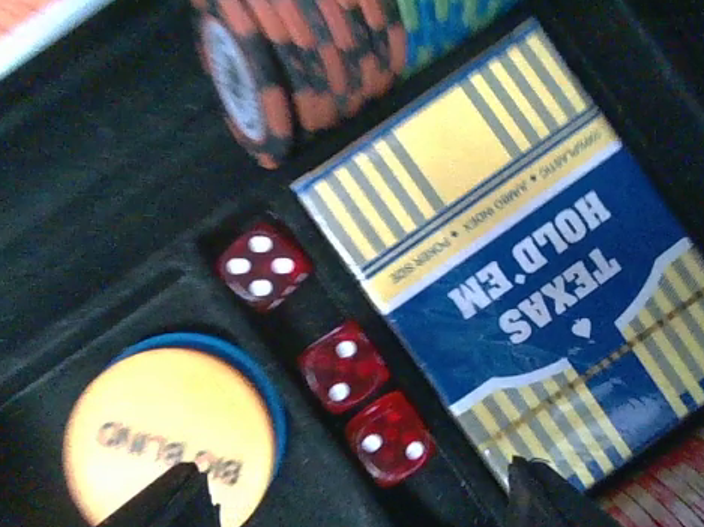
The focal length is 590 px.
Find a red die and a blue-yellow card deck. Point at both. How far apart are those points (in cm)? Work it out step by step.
Red die: at (389, 439), depth ≈ 13.2 cm
Blue-yellow card deck: at (496, 221), depth ≈ 12.6 cm
Offset in the image plane ≈ 5.3 cm
Depth offset = 13.2 - 12.6 = 0.6 cm
Straight-line distance = sqrt(offset in the image plane^2 + depth offset^2) = sqrt(5.3^2 + 0.6^2) = 5.3 cm
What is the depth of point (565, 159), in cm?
12.7
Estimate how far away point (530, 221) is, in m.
0.13
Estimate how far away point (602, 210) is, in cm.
12.6
